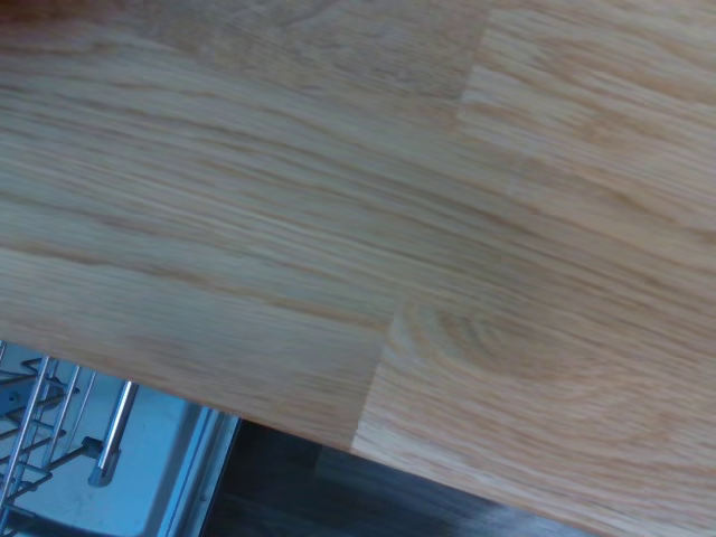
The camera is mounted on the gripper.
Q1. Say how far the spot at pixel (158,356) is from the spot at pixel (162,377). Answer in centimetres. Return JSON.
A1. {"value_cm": 0.6}

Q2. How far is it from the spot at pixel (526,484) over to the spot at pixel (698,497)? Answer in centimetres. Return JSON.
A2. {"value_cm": 5.1}

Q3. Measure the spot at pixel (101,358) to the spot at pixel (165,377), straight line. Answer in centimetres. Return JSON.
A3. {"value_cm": 1.9}

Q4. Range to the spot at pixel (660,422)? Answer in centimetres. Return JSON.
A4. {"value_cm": 19.7}

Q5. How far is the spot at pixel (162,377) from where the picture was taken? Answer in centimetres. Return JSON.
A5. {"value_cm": 19.5}

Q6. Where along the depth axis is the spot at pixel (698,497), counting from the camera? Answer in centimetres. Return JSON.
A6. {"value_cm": 19.8}

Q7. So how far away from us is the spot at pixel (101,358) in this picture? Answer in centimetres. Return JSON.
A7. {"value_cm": 19.5}

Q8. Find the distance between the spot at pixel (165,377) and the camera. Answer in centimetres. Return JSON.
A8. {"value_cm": 19.5}

